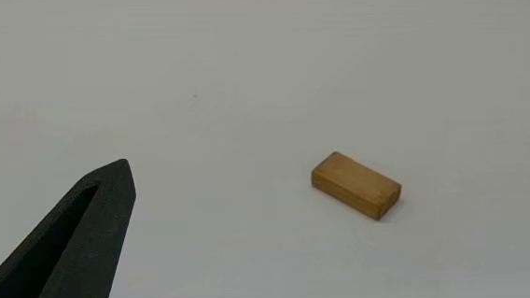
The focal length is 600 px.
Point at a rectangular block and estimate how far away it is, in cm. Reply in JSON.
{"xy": [346, 180], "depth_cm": 42.8}
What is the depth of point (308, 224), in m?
0.42
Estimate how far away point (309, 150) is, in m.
0.48
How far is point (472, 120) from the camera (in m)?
0.51
